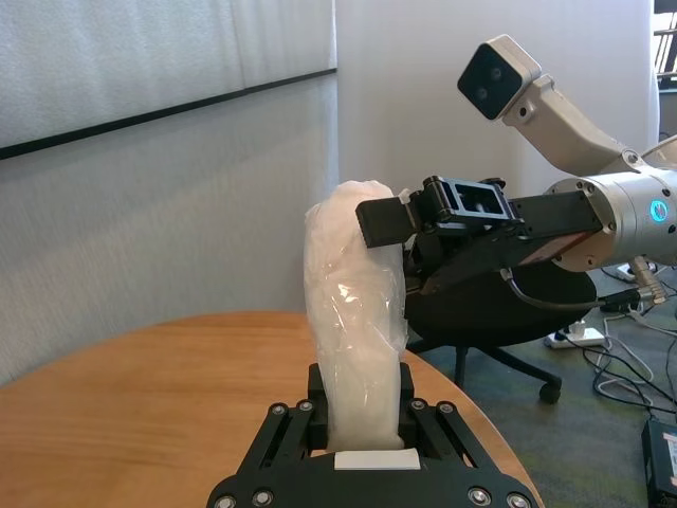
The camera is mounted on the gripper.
Query: So how far away from us is the black office chair @ (498, 316) in this picture? Round it. Say it as you would aloud.
Result: ninety centimetres
Query: which one closer to camera, the spot at pixel (385, 97) or the spot at pixel (578, 378)?
Result: the spot at pixel (385, 97)
Query: What distance is the spot at pixel (303, 173) from the camera at? Round it. Say it as you would aloud.
Result: one hundred eight centimetres
Query: Tell me which of the spot at pixel (179, 490) and the spot at pixel (516, 433) sits nearer to the lens.
Result: the spot at pixel (179, 490)
Query: Determine whether the spot at pixel (609, 20) is positioned at a distance of less than 200 centimetres from the camera. True or false?
Result: true
